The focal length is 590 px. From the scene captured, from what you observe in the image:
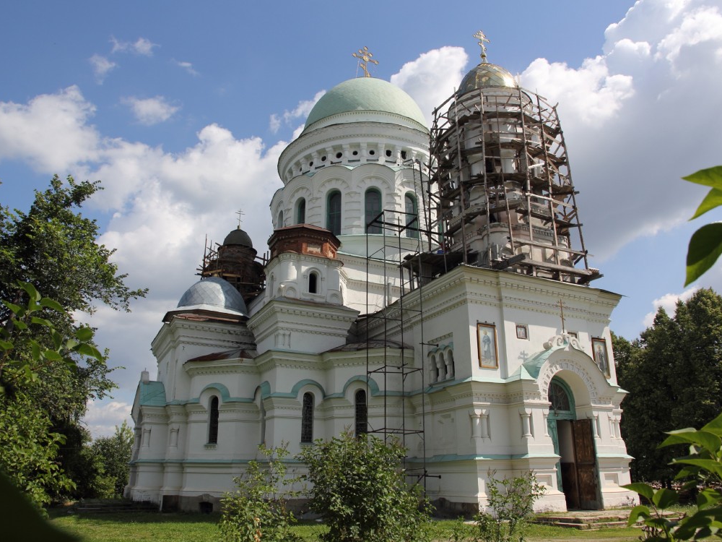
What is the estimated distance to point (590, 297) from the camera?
16441 millimetres

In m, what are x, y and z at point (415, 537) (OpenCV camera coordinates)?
(0.63, 3.07, 6.79)

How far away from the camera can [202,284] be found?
2193 centimetres

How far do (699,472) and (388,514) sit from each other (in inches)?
202

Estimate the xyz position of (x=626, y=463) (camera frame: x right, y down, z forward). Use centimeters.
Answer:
(676, 490, 1493)

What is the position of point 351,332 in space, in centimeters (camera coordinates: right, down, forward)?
(-29, 199, 1905)

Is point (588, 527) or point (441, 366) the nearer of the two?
point (588, 527)

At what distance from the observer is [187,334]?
2018cm

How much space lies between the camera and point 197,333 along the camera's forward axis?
66.7 feet

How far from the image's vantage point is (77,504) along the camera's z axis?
18142 mm

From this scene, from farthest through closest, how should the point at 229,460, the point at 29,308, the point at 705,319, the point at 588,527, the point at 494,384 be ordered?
the point at 705,319
the point at 229,460
the point at 494,384
the point at 588,527
the point at 29,308

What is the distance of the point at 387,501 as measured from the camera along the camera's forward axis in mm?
6754

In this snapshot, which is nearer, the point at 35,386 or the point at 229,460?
the point at 35,386

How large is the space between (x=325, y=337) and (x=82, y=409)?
25.1 ft

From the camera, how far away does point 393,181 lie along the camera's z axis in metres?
22.7

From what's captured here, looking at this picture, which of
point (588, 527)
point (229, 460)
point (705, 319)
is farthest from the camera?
point (705, 319)

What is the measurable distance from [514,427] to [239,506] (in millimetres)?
9240

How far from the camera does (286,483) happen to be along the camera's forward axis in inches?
285

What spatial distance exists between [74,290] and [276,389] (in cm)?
601

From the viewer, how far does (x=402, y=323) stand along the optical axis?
642 inches

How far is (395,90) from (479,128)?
8.33 m

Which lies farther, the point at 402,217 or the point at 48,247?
the point at 402,217

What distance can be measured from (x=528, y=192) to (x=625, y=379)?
421 inches
